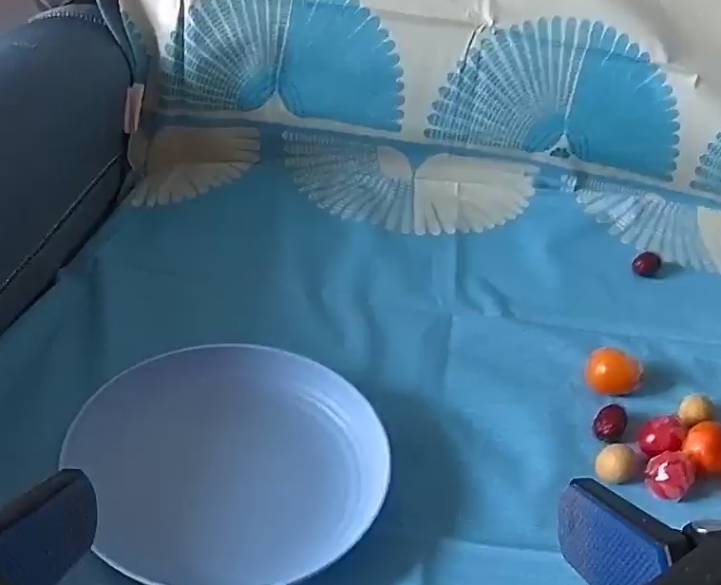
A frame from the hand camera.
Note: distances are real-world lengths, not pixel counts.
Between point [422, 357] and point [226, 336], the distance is 0.15 meters.
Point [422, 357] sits 0.53 meters from the camera.
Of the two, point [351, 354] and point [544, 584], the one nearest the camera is point [544, 584].
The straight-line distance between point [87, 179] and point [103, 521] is 0.38 meters.
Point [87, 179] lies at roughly 0.64 meters from the camera.
